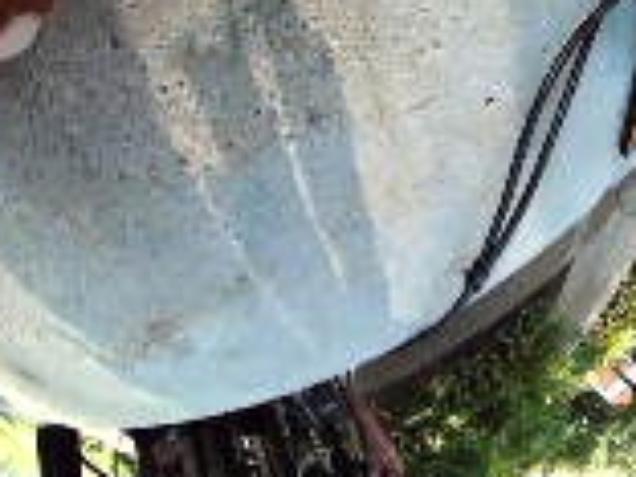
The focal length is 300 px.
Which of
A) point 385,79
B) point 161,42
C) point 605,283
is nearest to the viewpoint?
point 161,42

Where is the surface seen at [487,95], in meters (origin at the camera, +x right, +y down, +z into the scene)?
(0.077, -0.060, 0.115)

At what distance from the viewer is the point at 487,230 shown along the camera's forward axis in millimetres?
184

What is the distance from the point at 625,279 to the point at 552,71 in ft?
16.735

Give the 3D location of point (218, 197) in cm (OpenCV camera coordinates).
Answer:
(-3.5, -1.3, 11.0)

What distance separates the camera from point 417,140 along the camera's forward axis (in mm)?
119

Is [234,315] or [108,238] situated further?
[234,315]

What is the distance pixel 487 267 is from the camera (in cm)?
17.7

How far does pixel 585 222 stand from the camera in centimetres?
148.9

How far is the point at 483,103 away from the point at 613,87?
0.163 metres

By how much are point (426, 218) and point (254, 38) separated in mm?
117

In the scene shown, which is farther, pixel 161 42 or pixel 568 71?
pixel 568 71

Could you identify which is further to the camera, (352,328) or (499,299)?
(499,299)

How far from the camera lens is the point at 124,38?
6.7cm

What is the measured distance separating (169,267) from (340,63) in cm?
10.3

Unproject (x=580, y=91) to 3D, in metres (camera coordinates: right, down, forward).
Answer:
(0.172, -0.080, 0.139)

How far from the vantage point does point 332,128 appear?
104 mm

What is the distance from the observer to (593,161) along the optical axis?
0.199 m

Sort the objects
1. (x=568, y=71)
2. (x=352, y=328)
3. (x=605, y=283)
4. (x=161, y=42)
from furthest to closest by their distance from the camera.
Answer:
1. (x=605, y=283)
2. (x=352, y=328)
3. (x=568, y=71)
4. (x=161, y=42)

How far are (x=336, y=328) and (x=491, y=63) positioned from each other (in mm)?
167

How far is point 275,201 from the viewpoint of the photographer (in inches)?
4.66

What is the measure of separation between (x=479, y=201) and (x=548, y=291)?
2.263 meters

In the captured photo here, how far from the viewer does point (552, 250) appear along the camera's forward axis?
1478 mm
